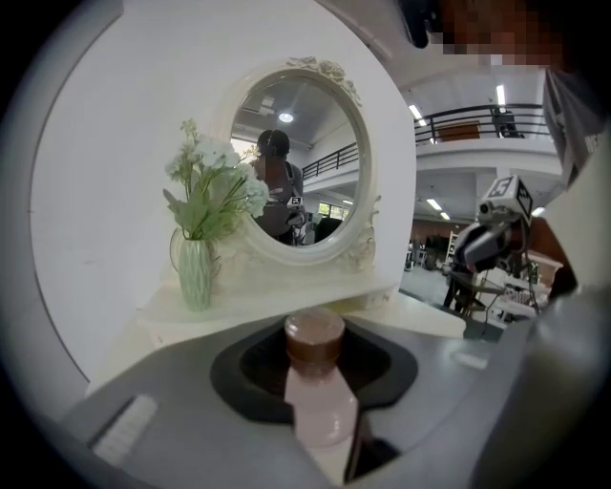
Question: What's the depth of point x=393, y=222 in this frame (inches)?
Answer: 27.1

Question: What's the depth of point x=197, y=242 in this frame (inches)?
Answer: 7.7

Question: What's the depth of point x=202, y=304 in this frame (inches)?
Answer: 8.4

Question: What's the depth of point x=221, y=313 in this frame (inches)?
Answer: 9.0

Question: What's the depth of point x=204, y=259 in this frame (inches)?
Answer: 8.2

